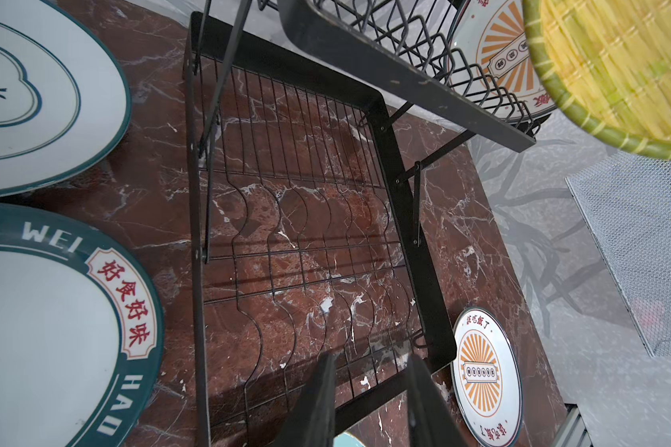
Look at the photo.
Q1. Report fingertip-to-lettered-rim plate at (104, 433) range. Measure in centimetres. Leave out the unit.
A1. 22.0

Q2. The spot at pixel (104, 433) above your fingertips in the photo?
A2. no

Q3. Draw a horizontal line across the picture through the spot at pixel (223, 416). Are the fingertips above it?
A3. yes

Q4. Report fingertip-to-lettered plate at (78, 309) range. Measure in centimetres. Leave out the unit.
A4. 24.6

